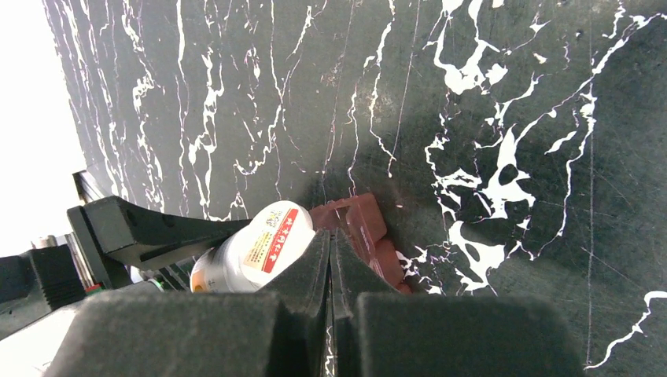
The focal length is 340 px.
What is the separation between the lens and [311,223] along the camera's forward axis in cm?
15.4

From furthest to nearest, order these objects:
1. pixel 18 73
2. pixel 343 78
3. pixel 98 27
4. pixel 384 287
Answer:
pixel 18 73 > pixel 98 27 > pixel 343 78 > pixel 384 287

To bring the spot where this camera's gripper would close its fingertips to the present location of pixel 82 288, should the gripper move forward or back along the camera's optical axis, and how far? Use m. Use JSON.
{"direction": "back", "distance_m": 0.067}

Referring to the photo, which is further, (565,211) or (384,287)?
(565,211)

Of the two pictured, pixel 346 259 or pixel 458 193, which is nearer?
pixel 346 259

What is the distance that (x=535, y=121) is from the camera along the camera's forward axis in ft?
0.428

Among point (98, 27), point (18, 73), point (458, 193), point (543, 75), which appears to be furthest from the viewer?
point (18, 73)

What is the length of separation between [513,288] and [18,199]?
73.8 centimetres

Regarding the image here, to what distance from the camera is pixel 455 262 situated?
0.174 meters

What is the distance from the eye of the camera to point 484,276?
165mm

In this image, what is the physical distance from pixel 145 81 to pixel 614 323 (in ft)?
1.277

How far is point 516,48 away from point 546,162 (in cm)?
4.5

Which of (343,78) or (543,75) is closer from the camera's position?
(543,75)

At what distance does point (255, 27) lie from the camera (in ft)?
0.691

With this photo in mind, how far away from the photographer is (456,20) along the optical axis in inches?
5.39

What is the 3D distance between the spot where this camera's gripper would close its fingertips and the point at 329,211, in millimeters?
42

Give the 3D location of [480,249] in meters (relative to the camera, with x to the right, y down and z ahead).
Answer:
(0.070, 0.027, 0.162)

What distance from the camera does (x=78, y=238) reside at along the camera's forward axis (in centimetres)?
12.5

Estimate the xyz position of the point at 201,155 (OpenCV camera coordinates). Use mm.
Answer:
(-119, -32, 306)

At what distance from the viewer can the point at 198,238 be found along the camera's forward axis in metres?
0.185

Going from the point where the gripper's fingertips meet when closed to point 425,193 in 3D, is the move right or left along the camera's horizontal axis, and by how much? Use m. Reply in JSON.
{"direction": "right", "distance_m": 0.048}

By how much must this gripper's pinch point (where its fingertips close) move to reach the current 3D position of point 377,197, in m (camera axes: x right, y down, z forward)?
(0.026, -0.016, 0.043)

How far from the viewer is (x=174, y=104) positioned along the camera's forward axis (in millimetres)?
309

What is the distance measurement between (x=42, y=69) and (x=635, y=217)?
2.278 ft

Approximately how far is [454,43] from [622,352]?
0.143 m

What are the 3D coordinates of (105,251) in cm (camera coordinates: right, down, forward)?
(-8.6, 2.3, 12.7)

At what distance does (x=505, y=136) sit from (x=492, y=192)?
0.026 metres
